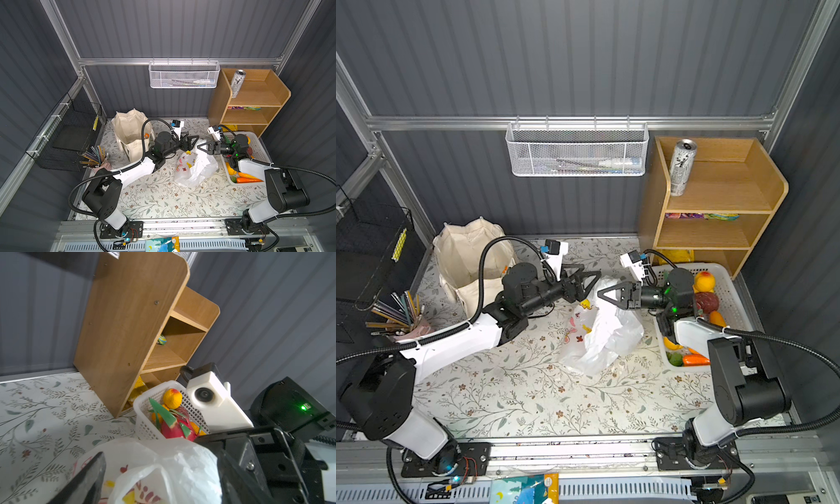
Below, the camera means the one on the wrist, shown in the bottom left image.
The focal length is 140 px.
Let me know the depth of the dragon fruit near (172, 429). around 39.1 centimetres
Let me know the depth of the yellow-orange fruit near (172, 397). around 48.3 centimetres
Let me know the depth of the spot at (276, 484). around 14.6 centimetres
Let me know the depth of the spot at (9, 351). around 33.8 centimetres
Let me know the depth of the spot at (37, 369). around 41.4 centimetres
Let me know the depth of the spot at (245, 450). around 13.7 centimetres
